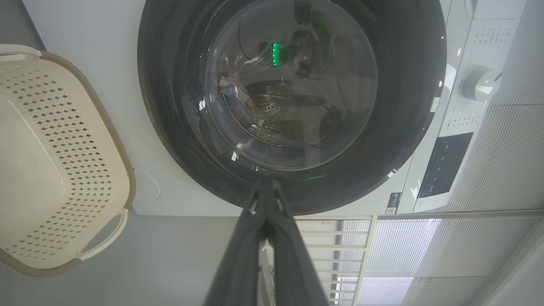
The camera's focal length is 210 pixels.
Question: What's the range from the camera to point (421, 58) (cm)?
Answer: 28.4 centimetres from the camera.

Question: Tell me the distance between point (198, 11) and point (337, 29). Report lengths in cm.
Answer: Estimated: 21.0 centimetres.

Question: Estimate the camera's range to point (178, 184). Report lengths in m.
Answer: That's 0.495 metres.

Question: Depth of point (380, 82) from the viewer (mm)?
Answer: Its depth is about 329 millimetres.

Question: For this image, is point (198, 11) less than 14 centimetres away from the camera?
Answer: no

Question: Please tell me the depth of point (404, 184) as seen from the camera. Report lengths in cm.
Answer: About 44.3 centimetres.

